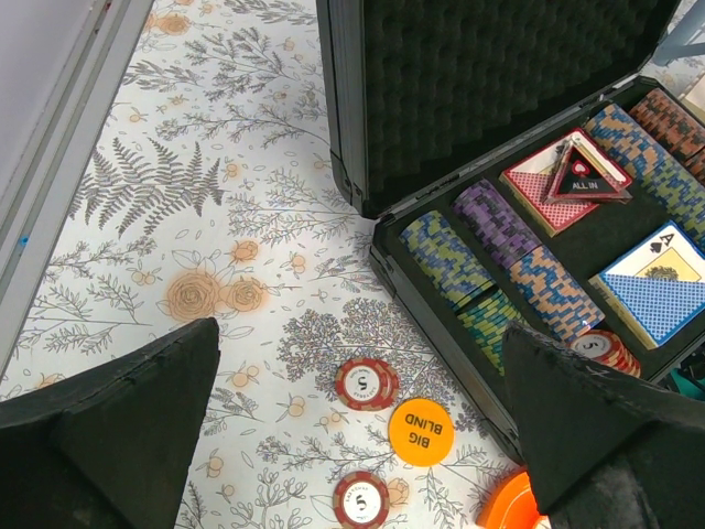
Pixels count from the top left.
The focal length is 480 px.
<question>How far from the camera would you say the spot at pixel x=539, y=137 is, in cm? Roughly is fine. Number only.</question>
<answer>40</answer>
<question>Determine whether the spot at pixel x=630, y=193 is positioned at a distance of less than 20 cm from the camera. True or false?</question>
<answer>False.</answer>
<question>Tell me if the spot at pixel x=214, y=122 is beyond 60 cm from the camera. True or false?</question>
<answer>False.</answer>
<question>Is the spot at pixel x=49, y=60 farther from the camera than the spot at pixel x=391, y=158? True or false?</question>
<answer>True.</answer>
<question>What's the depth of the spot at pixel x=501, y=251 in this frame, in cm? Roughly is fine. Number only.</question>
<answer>35</answer>
